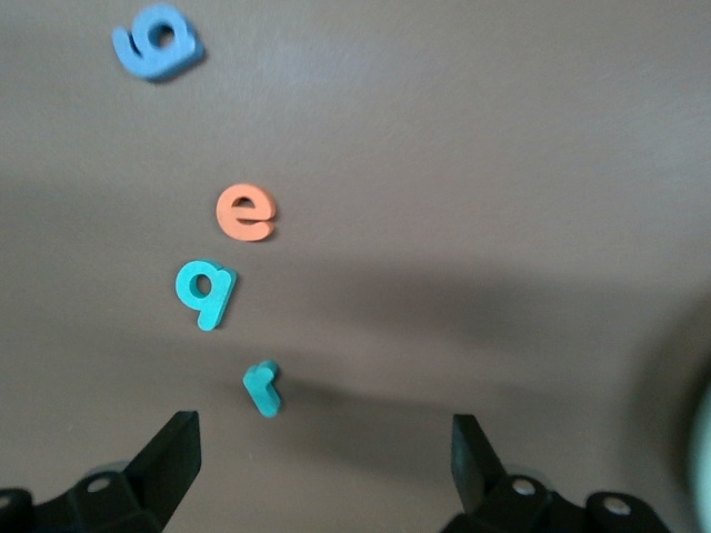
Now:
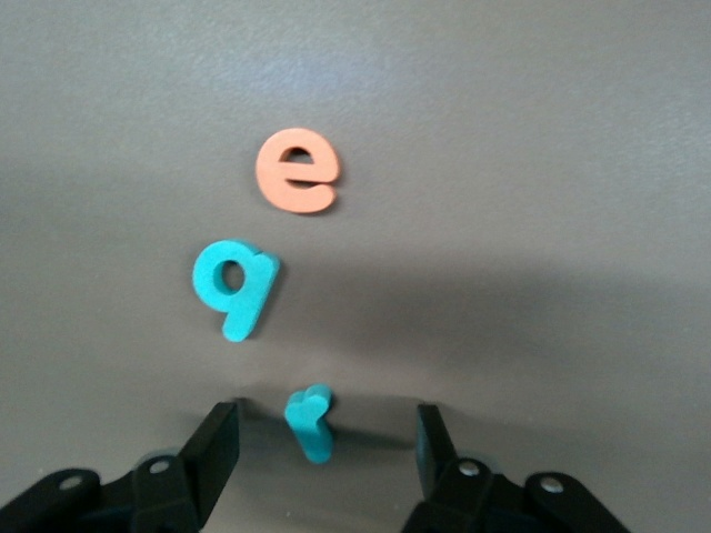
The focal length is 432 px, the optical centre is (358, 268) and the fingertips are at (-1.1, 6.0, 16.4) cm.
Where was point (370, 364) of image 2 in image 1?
[306, 344]
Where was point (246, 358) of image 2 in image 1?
[215, 341]
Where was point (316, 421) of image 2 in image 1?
[265, 386]
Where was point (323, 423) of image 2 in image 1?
[271, 387]
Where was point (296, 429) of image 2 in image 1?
[251, 391]
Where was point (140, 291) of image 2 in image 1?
[139, 296]
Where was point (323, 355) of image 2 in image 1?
[272, 340]
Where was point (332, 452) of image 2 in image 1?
[279, 407]
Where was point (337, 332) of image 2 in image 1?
[280, 322]
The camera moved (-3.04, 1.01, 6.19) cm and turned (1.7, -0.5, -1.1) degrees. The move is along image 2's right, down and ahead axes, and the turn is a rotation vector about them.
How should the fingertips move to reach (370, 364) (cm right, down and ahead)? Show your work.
Same point in image 1: (306, 344)
Lens distortion: small
Corrected for the turn = (306, 344) rotated by (-1.7, 0.5, 1.1) degrees = (308, 356)
Parallax in x = 308 - 370 = -62 px
Pixels from centre = 308 - 358 = -50 px
Depth = (focal length · move right - pixels from centre · move ahead) / parallax = (432 · (-3.04) - (-50) · 6.19) / (-62) = (-1313.28 - (-309.5)) / (-62) = -1003.78 / (-62) = 16.2 cm
Right of the camera = (x - centre x) · depth / focal length = (370 - 358) · 16.2 / 432 = 0.4 cm
Down from the camera = (y - centre y) · depth / focal length = (364 - 268) · 16.2 / 432 = 3.6 cm
Offset = (right, down, depth) - fingertips = (0.4, 3.6, 16.2) - (-1.1, 6.0, 16.4) = (1.5, -2.4, -0.2) cm
Between the fingers? no
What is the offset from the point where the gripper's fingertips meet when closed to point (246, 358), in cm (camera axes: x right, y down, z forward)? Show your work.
Same point in image 1: (215, 341)
Lens distortion: small
Corrected for the turn = (215, 341) rotated by (-1.7, 0.5, 1.1) degrees = (217, 351)
Parallax in x = 217 - 246 = -29 px
Pixels from centre = 217 - 358 = -141 px
Depth = (focal length · move right - pixels from centre · move ahead) / parallax = (432 · (-3.04) - (-141) · 6.19) / (-29) = (-1313.28 - (-872.79)) / (-29) = -440.49 / (-29) = 15.2 cm
Right of the camera = (x - centre x) · depth / focal length = (246 - 358) · 15.2 / 432 = -3.9 cm
Down from the camera = (y - centre y) · depth / focal length = (358 - 268) · 15.2 / 432 = 3.2 cm
Offset = (right, down, depth) - fingertips = (-3.9, 3.2, 15.2) - (-1.1, 6.0, 16.4) = (-2.8, -2.8, -1.2) cm
Between the fingers? no
